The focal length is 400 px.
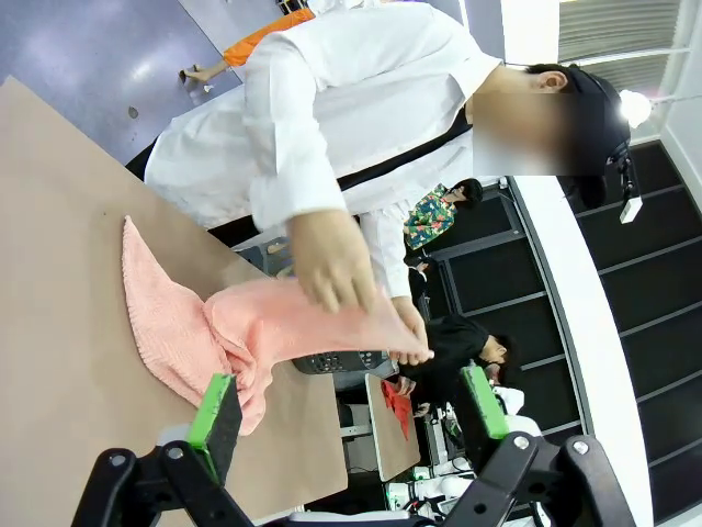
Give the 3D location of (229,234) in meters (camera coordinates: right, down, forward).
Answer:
(-0.280, -0.082, 0.897)

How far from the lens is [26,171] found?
0.388m

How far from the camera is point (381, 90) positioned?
25.10 inches

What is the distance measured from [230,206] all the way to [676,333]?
491.5 centimetres

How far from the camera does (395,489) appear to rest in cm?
191.5

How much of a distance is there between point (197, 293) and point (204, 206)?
0.188m

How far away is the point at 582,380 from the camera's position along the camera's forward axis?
382.6 cm

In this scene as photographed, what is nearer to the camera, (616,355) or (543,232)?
(616,355)

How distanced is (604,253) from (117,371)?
499.1 cm

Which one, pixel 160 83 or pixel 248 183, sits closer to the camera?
pixel 248 183

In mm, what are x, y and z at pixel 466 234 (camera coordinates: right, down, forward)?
(1560, -470, 5148)

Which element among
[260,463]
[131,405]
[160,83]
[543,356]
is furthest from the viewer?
[543,356]

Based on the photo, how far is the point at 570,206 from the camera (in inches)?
176.78

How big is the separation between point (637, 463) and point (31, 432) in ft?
16.430

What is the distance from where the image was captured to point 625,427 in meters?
3.431

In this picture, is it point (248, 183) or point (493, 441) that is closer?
point (493, 441)

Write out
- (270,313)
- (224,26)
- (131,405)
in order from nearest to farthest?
(131,405)
(270,313)
(224,26)

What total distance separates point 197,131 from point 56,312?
46.3cm

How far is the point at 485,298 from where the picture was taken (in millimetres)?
4819

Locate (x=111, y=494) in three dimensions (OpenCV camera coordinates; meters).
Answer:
(-0.061, 0.057, 0.077)

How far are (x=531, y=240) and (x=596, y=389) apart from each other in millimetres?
2032

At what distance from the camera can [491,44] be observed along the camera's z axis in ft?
9.772

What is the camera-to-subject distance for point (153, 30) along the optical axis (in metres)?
2.134
